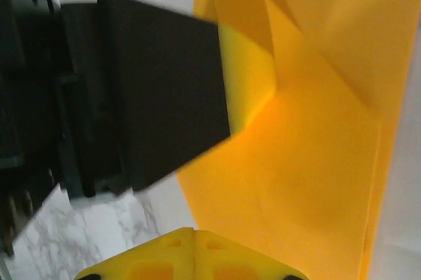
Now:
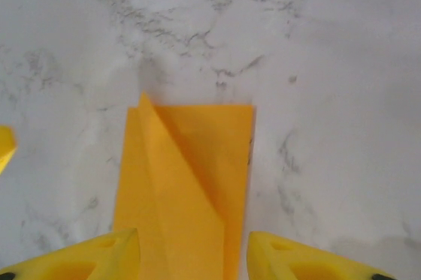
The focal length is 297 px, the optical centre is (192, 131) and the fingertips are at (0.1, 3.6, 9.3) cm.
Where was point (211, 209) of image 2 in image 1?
[358, 102]
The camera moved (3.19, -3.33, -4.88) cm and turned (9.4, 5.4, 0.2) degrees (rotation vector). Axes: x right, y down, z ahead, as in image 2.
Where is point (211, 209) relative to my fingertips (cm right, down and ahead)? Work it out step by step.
Same point in image 1: (358, 102)
Lens distortion: small
Corrected for the turn = (358, 102) rotated by (-9.4, -5.4, -0.2) degrees = (323, 151)
Disparity in x = 323 - 211 = 112 px
Pixels from centre = 323 - 192 = 131 px
Depth = (focal length * move right - pixels from centre * move ahead) / disparity = (297 * 3.19 - 131 * (-4.88)) / 112 = (947.43 - (-639.28)) / 112 = 1586.71 / 112 = 14.2 cm
Right of the camera = (x - centre x) * depth / focal length = (211 - 192) * 14.2 / 297 = 0.9 cm
Down from the camera = (y - centre y) * depth / focal length = (209 - 131) * 14.2 / 297 = 3.7 cm
From the fingertips = (right, down, depth) - fingertips = (0.9, 3.7, 14.2) - (0.1, 3.6, 9.3) = (0.8, 0.1, 4.9) cm
Between the fingers? no
